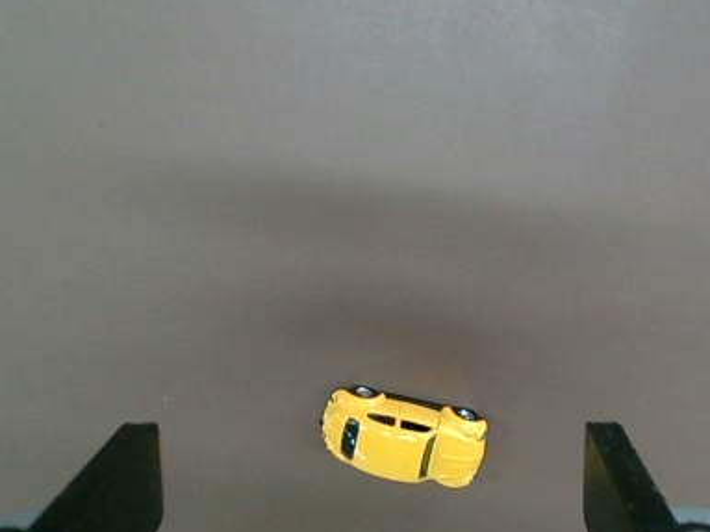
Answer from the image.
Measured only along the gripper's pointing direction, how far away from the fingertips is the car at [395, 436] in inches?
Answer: 10.4 inches
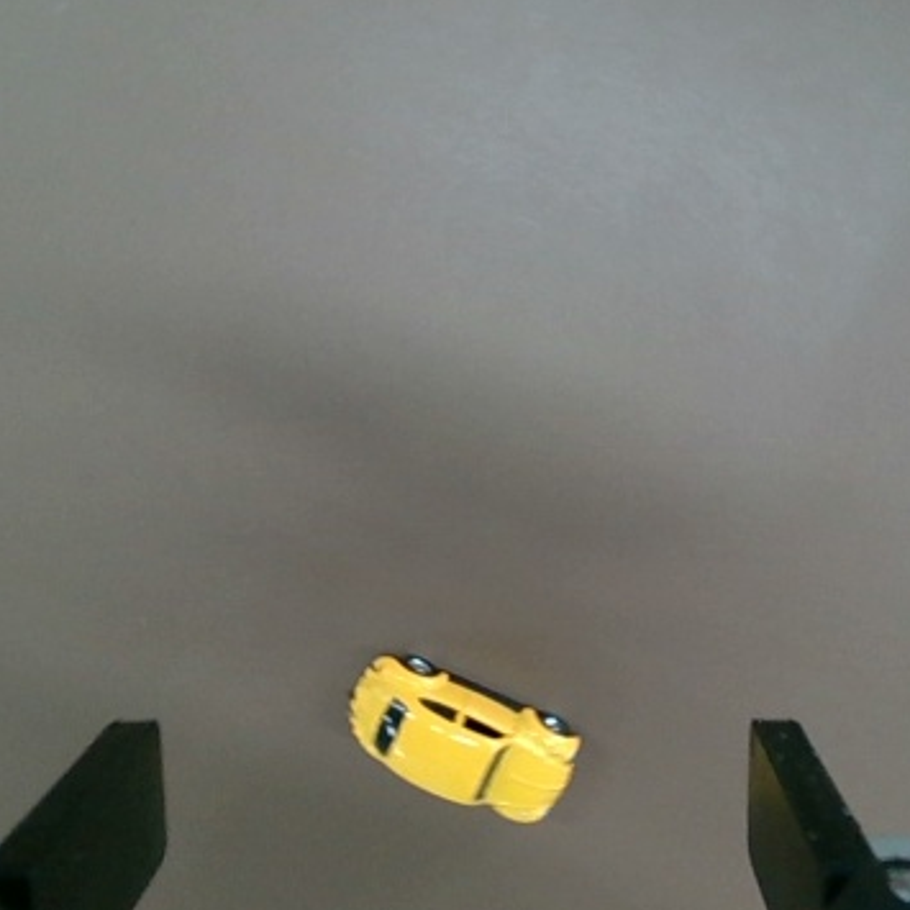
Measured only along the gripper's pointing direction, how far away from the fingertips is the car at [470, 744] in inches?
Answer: 10.2 inches
